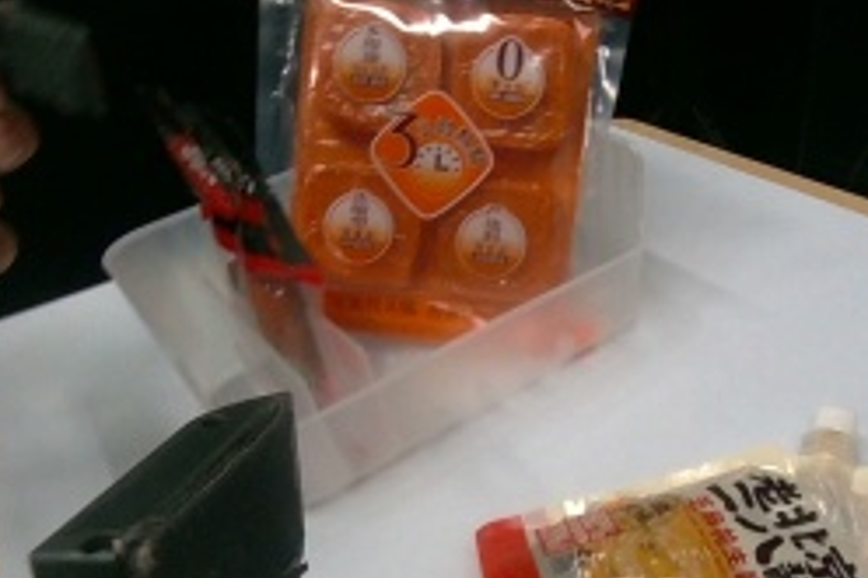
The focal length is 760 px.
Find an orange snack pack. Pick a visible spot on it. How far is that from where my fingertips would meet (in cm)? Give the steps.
Where the fingertips would meet: at (590, 446), depth: about 11.2 cm
Orange snack pack: at (446, 78), depth: about 37.1 cm
Forward = object depth - fingertip depth = 37.1 - 11.2 = 25.9 cm
Right of the fingertips: about -5.0 cm
Down from the fingertips: about -16.4 cm
Total distance = sqrt(forward^2 + right^2 + down^2) = sqrt(25.9^2 + (-5.0)^2 + (-16.4)^2) = 31.1 cm
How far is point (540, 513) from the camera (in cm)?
30.8
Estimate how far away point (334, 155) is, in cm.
38.4
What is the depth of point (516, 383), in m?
0.372
